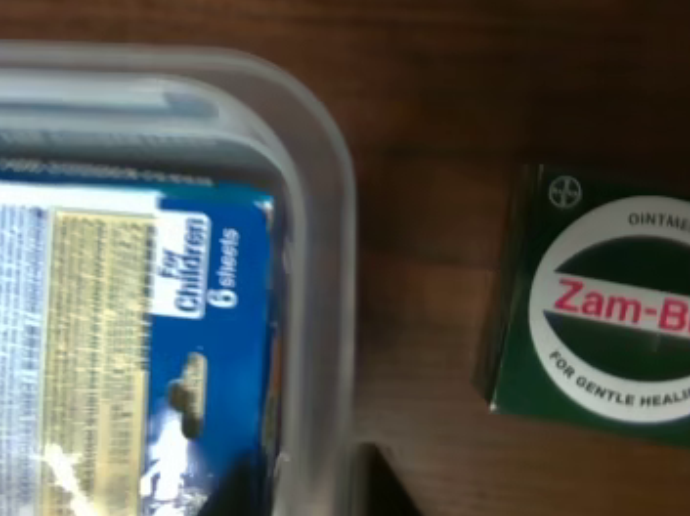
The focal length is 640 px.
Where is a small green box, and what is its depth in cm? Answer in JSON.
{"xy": [646, 268], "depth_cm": 15.3}
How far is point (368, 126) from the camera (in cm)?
18.3
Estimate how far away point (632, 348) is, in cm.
15.5
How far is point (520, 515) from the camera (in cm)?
18.6
